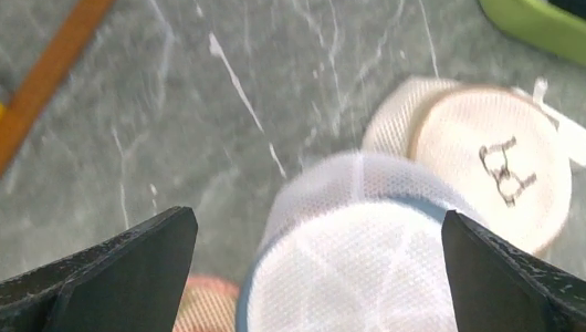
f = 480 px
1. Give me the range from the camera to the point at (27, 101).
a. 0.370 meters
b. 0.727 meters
a. 0.370 meters
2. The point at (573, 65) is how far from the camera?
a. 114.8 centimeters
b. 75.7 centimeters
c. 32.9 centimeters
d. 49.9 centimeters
d. 49.9 centimeters
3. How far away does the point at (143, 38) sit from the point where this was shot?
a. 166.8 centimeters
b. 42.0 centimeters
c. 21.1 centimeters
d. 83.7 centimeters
b. 42.0 centimeters
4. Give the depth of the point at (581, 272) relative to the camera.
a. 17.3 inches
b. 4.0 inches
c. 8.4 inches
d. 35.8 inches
a. 17.3 inches
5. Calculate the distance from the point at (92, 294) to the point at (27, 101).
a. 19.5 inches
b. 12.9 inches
b. 12.9 inches
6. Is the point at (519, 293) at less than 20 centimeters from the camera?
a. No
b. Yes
b. Yes
